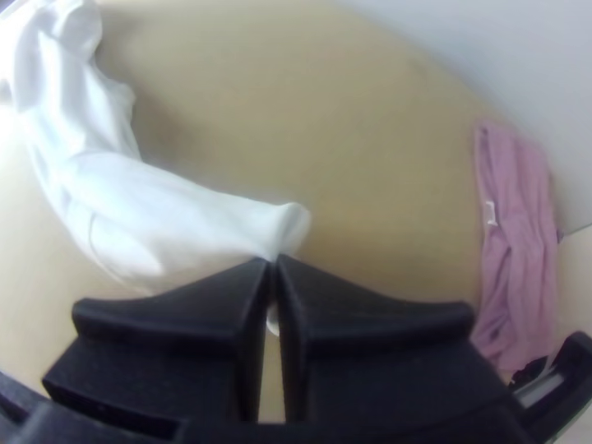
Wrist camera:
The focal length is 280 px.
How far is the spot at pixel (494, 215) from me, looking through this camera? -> 26.1 centimeters or so.
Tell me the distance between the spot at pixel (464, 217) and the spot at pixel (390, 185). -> Best guess: 9.6 centimeters.
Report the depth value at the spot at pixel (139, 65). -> That's 26.3 centimeters.
